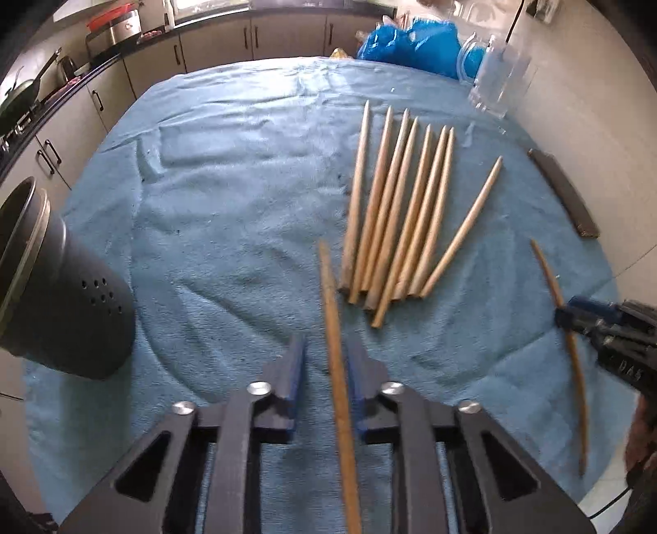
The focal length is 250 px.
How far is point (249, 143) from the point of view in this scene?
19.5cm

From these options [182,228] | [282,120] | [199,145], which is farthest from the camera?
[282,120]

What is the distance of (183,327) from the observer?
0.403 feet

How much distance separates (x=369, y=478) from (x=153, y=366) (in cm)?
13.0

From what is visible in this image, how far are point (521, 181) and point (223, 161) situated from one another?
320 millimetres

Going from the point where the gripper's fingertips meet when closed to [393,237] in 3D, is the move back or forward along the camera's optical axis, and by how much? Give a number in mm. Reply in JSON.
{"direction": "forward", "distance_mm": 27}

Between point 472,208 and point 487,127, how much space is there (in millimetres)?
222

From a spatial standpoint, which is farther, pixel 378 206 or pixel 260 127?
pixel 260 127

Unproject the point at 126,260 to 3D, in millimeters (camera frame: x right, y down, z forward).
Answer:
(-141, -10, 136)

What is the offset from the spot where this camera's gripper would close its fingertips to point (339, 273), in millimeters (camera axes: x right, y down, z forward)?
(8, -35, 15)

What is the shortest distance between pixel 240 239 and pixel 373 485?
0.162 meters

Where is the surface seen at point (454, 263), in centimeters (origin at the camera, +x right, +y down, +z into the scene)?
(8.7, -0.8, 15.7)

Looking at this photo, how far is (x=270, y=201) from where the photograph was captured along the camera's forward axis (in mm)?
166

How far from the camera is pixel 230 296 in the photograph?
13.4 cm

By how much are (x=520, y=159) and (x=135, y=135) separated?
50.1 cm

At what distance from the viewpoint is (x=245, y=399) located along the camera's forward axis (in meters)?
0.070

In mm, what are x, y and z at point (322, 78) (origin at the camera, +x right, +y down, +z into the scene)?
(-6, -276, 276)

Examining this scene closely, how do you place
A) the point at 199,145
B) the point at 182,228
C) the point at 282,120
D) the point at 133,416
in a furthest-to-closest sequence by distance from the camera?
the point at 282,120, the point at 199,145, the point at 182,228, the point at 133,416

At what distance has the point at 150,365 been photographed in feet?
0.362

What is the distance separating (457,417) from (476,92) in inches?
19.54

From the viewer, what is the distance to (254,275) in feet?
0.462

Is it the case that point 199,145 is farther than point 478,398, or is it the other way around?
point 199,145

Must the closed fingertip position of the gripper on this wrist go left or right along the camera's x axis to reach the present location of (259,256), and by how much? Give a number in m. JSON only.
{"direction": "left", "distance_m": 0.039}

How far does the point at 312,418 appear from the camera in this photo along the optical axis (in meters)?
0.110

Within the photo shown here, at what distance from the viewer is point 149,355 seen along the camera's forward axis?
0.113 metres

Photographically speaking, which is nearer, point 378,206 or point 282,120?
point 378,206

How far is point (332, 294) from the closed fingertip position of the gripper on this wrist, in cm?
2.6
